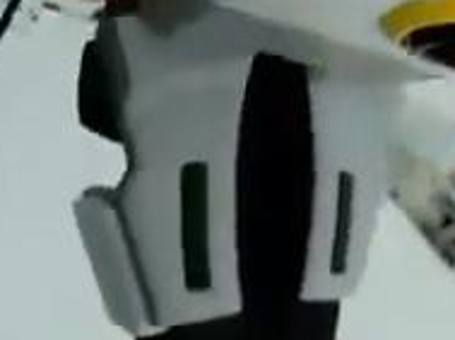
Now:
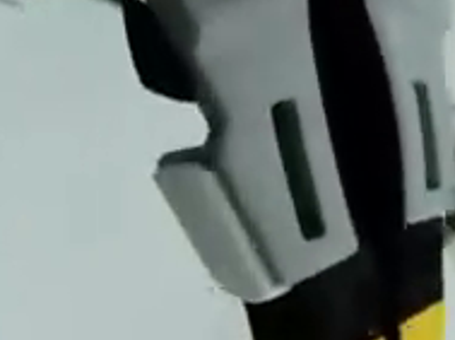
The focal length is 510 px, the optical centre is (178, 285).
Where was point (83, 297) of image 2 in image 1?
[78, 321]
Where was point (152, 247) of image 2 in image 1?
hidden
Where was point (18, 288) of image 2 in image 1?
[14, 311]
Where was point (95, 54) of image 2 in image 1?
hidden
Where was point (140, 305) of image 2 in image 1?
hidden
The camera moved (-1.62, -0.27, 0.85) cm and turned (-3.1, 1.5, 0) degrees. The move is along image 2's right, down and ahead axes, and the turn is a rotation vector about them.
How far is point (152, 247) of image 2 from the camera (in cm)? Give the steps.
Match in image 1: hidden, so can't triangulate
Depth by eye ≈ 49.6 cm
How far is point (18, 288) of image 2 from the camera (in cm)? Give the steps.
Match in image 1: (14, 311)
Lens distortion: too large to triangulate
Depth by eye ≈ 36.7 cm
